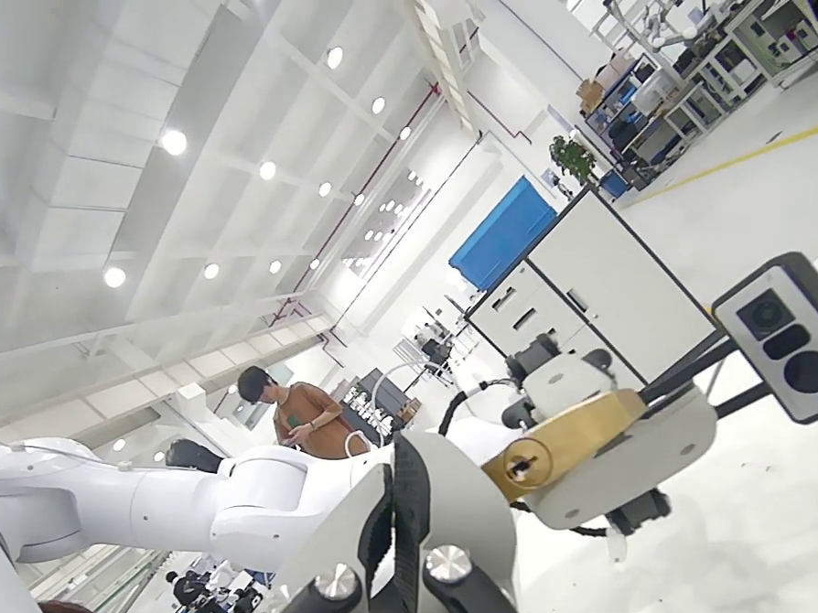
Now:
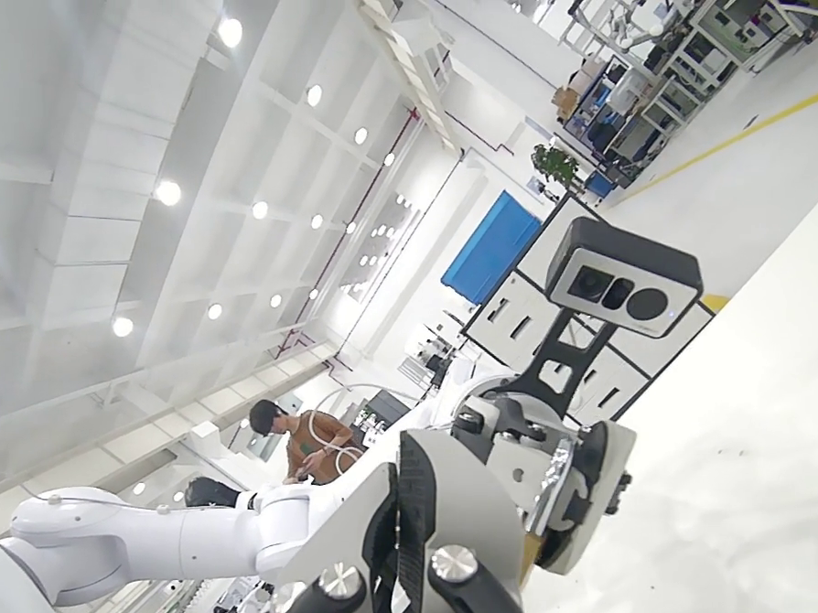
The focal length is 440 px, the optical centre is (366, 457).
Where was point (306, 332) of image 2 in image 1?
[303, 302]
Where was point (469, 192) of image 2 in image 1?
[483, 176]
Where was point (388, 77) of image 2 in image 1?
[413, 47]
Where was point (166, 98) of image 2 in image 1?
[181, 41]
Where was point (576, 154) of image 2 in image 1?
[595, 150]
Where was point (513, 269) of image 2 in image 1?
[524, 258]
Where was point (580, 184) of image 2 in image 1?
[595, 181]
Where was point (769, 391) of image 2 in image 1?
hidden
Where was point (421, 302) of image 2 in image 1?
[423, 283]
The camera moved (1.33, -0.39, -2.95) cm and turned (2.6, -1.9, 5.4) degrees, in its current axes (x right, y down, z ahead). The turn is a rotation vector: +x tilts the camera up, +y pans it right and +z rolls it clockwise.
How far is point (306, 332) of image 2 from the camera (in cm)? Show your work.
Same point in image 1: (303, 302)
Lens distortion: small
Corrected for the turn = (303, 302) rotated by (-2.6, 1.9, -5.4) degrees = (306, 331)
Shift in y = 331 - 332 = -1 px, too small to triangulate
Estimated depth ≈ 644.5 cm
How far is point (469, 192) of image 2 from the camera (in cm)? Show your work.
Same point in image 1: (483, 176)
Lens distortion: small
Corrected for the turn = (483, 176) rotated by (-2.6, 1.9, -5.4) degrees = (470, 191)
Shift in x = 470 - 469 = 1 px, too small to triangulate
Estimated depth ≈ 573.8 cm
